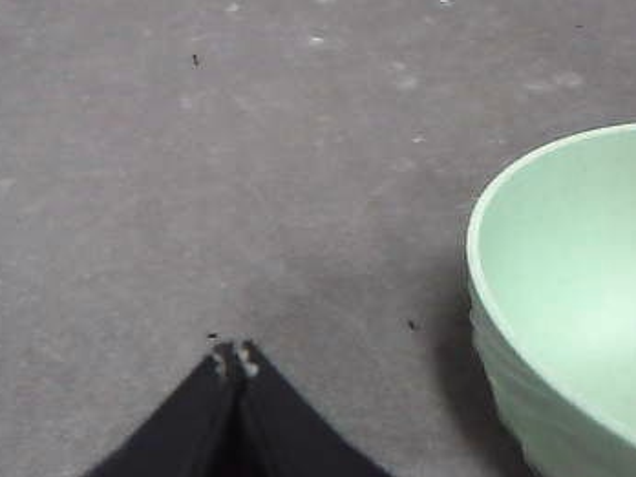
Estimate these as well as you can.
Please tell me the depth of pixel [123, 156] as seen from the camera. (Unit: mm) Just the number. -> 416
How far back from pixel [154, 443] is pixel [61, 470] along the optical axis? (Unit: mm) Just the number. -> 165
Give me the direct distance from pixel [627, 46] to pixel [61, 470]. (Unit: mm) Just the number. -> 403
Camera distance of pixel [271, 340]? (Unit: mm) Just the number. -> 307
